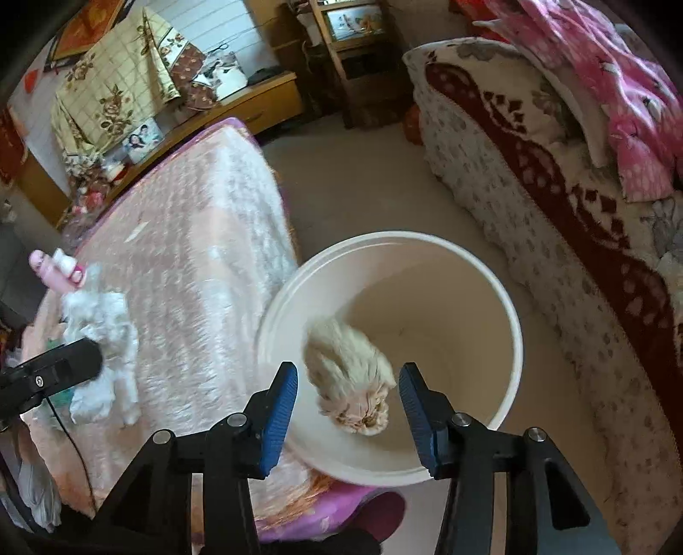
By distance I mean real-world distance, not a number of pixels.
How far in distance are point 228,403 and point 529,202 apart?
20.52 inches

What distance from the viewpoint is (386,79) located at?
3.023ft

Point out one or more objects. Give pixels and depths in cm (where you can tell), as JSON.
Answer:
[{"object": "table", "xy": [192, 239], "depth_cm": 26.4}, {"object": "crumpled beige paper wad", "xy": [348, 378]}, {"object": "white trash bucket", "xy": [491, 290], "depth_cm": 23.6}, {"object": "sofa", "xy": [534, 171], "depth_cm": 30.1}, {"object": "pink bottle", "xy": [43, 267]}]

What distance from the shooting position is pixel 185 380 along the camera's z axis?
0.573 feet

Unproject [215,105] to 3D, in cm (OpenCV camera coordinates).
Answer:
(-73.7, -113.2, 105.7)

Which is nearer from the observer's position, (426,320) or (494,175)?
(426,320)

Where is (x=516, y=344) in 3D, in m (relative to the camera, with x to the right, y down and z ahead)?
(0.157, 0.038, 0.201)

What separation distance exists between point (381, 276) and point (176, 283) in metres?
0.252

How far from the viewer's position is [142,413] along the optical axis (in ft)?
0.552

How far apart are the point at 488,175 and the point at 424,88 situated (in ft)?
1.027

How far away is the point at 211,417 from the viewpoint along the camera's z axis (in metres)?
0.157

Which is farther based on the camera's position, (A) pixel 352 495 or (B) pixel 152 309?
(B) pixel 152 309

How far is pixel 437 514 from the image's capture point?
40.2cm

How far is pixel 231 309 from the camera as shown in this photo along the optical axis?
22.5 centimetres

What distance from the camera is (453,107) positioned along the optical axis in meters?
0.440

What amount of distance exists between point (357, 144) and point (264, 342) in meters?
1.150

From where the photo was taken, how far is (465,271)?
0.265 m

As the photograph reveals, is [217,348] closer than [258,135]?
Yes
